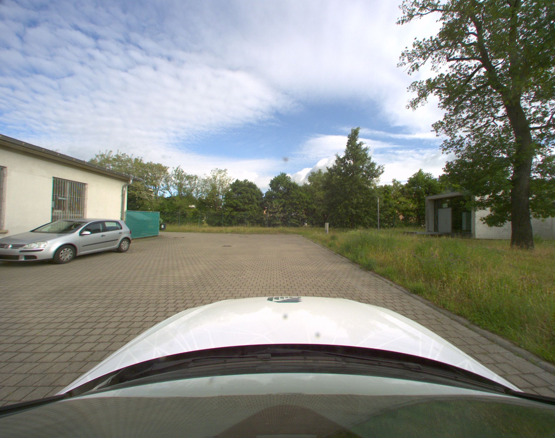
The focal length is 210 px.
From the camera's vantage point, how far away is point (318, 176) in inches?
1569

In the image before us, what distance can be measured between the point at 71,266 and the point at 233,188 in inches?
1421

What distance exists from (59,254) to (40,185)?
422cm

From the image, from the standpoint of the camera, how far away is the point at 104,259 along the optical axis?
7.88 meters

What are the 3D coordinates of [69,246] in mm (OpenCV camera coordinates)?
(-7084, 944, 6939)

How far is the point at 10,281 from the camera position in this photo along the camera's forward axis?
4848 millimetres

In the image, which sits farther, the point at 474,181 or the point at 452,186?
the point at 452,186

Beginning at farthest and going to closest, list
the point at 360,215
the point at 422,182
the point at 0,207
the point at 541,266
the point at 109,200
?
the point at 422,182
the point at 360,215
the point at 109,200
the point at 0,207
the point at 541,266

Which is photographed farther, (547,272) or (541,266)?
(541,266)

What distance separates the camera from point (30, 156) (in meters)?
8.17

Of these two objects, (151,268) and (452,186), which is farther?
(452,186)

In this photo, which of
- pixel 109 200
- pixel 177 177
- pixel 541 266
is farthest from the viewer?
pixel 177 177

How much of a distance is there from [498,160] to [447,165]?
2.02 metres

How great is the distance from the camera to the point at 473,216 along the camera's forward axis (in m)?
18.5

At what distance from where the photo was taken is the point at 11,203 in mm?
7596

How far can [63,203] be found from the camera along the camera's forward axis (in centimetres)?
955

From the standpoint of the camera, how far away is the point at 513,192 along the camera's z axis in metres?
10.1

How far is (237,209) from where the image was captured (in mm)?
41770

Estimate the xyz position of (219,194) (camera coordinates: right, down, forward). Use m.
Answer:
(-12.44, -4.65, 41.59)

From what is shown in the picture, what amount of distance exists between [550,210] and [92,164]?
23.7 metres

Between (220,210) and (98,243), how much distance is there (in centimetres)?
3626

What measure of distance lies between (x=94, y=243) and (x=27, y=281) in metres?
3.27

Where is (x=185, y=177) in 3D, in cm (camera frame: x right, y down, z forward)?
(-1958, -821, 4250)
